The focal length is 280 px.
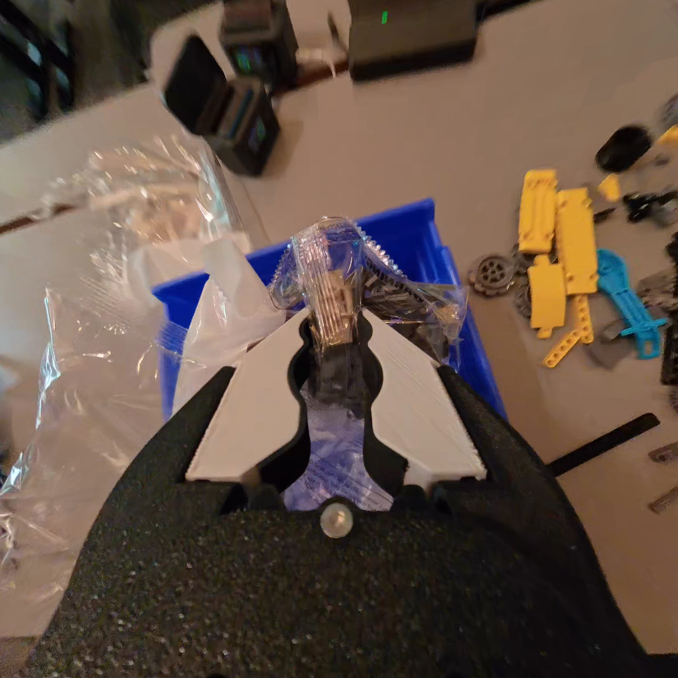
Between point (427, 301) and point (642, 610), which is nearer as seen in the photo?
point (427, 301)

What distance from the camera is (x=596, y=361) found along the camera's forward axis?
0.797 feet

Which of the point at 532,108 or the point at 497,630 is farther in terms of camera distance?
the point at 532,108

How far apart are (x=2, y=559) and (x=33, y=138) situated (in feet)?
1.855

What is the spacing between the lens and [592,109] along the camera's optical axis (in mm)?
271

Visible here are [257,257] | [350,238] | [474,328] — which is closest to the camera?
[350,238]

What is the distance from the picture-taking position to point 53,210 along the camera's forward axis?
0.400 meters

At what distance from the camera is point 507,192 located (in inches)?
10.89

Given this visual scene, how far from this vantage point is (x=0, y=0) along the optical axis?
1247 millimetres

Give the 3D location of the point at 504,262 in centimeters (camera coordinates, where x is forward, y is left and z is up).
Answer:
(25.5, -14.8, 6.9)

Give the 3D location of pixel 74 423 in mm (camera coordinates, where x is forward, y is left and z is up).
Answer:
(322, 299, -96)

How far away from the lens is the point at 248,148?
30.2cm

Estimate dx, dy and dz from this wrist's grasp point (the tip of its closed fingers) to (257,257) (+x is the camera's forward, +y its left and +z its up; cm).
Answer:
(5.2, 5.9, 4.4)

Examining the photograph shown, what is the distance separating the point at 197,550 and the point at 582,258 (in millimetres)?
314

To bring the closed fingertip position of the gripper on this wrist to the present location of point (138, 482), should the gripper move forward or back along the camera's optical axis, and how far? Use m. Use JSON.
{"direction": "back", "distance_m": 0.091}

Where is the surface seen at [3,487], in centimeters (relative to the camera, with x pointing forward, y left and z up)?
(32.7, 38.6, -17.0)

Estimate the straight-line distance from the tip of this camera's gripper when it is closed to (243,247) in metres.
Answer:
0.225

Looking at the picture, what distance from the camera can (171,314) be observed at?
0.229m

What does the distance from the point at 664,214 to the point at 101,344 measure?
22.58 inches

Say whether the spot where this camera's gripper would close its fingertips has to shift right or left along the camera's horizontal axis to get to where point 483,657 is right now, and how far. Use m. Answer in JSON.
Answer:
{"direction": "right", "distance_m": 0.019}

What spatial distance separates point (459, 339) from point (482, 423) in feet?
0.320

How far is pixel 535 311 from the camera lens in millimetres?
241

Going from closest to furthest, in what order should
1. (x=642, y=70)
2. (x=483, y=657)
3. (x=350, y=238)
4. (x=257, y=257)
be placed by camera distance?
(x=483, y=657) → (x=350, y=238) → (x=257, y=257) → (x=642, y=70)

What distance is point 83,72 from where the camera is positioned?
1.487 m

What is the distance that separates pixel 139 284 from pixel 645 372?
0.509 meters

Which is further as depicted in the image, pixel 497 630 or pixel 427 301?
pixel 427 301

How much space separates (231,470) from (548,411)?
0.275 meters
